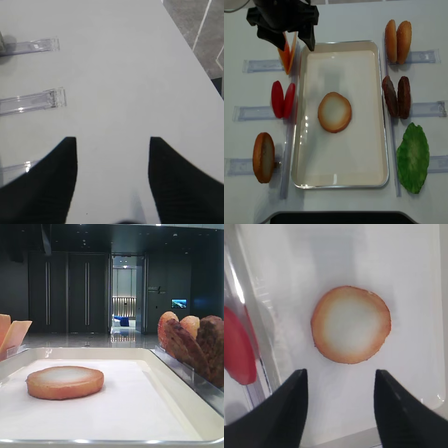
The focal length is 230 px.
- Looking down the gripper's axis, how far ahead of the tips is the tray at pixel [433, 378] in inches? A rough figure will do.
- 7 inches
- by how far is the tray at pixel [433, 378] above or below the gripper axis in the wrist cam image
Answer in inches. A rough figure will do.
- 5 inches down
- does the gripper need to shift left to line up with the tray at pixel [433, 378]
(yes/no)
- no
